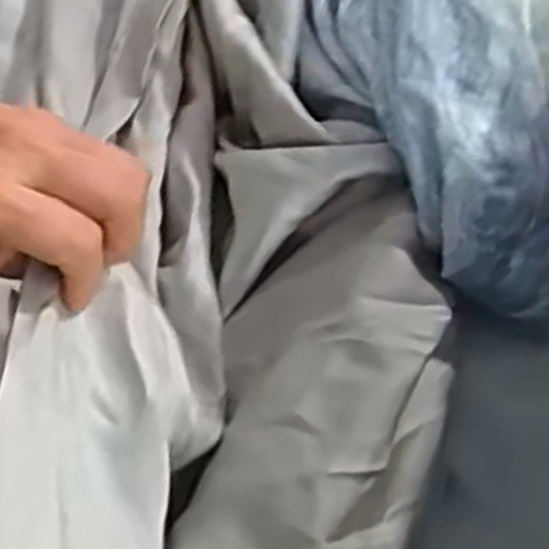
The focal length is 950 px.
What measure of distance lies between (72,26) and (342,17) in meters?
0.174

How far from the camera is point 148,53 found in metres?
0.507

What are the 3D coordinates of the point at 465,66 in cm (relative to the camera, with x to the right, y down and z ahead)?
(8.2, -8.9, 40.1)

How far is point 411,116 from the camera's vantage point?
400 mm

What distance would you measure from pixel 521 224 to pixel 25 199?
20.8 centimetres

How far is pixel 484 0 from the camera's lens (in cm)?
40.7

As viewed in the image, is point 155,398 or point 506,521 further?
point 506,521

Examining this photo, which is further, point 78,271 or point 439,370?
point 439,370

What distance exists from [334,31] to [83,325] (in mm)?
196

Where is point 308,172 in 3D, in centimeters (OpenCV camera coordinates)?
(1.5, -4.6, 42.3)

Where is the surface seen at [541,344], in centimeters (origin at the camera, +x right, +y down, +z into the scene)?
(12.8, 3.3, 46.3)

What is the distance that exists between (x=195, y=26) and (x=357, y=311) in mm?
201

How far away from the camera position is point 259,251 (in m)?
0.426

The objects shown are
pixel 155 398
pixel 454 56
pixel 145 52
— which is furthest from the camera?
pixel 145 52

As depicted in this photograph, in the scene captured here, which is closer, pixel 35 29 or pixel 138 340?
pixel 138 340

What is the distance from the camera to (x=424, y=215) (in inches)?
16.12

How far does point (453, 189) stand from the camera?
1.291 feet

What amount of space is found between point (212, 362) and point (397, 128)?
135 millimetres

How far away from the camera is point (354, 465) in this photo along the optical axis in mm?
379

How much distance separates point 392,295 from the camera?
0.406 meters

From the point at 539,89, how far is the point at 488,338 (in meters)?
0.133

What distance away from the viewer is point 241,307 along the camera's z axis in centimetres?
44.0

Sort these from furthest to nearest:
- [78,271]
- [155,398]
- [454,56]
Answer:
[454,56] > [155,398] > [78,271]
